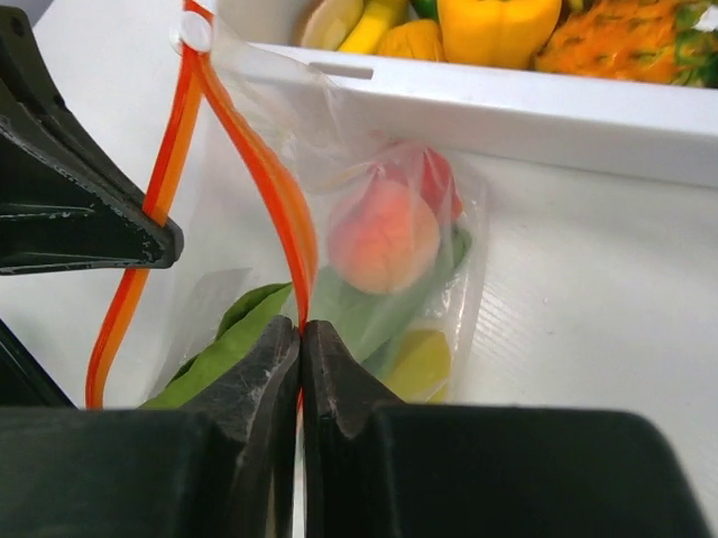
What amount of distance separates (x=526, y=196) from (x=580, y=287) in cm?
7.7

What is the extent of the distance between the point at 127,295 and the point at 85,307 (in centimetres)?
26.9

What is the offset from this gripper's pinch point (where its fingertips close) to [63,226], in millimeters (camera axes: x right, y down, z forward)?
(-103, -35, 38)

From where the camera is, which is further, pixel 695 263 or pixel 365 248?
pixel 695 263

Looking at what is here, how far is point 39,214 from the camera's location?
0.18m

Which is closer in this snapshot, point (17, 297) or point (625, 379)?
point (625, 379)

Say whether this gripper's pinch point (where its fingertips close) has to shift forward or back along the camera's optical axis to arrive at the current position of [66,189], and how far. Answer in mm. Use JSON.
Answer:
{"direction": "forward", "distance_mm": 32}

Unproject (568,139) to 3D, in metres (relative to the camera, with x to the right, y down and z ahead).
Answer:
(0.129, -0.080, 0.313)

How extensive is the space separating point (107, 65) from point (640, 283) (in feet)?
1.73

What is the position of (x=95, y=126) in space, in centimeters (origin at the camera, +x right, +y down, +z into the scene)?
(-27.0, -14.7, 46.9)

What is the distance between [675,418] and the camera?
0.34 metres

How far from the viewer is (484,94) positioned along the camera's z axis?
250mm

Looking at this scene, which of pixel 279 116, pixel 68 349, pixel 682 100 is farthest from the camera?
pixel 68 349

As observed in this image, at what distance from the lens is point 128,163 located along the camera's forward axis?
454mm

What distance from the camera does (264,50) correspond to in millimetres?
277

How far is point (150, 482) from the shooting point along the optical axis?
0.112 ft

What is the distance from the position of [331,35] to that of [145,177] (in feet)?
0.72

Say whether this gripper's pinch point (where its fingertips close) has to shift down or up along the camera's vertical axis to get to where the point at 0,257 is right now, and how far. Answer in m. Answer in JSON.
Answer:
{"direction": "up", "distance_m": 0.022}

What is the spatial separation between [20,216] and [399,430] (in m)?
0.20

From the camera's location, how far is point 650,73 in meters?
0.28

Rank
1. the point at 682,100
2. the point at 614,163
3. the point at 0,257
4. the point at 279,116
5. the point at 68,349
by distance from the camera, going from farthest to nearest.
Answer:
the point at 68,349 > the point at 614,163 > the point at 279,116 > the point at 682,100 > the point at 0,257

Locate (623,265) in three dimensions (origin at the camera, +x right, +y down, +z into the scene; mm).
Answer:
(187, -3, 363)

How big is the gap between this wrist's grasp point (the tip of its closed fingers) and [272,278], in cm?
26.6

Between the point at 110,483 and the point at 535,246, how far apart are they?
37.7cm

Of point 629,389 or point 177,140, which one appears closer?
point 177,140

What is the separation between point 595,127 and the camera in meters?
0.25

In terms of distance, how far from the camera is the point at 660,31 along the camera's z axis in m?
0.28
